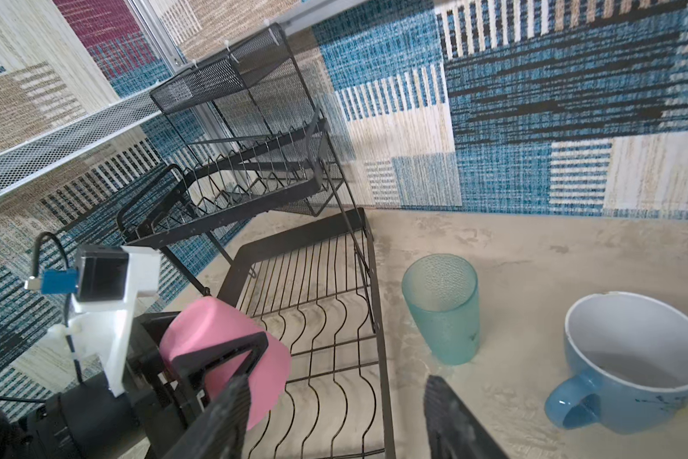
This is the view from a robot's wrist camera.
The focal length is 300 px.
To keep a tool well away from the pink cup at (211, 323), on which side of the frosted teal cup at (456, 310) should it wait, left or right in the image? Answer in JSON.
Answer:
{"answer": "right"}
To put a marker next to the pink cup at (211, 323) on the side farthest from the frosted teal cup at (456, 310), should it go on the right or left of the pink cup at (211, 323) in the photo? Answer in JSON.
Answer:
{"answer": "left"}
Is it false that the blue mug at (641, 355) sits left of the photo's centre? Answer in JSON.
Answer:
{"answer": "yes"}
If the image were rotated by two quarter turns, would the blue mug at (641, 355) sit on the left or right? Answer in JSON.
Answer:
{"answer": "left"}
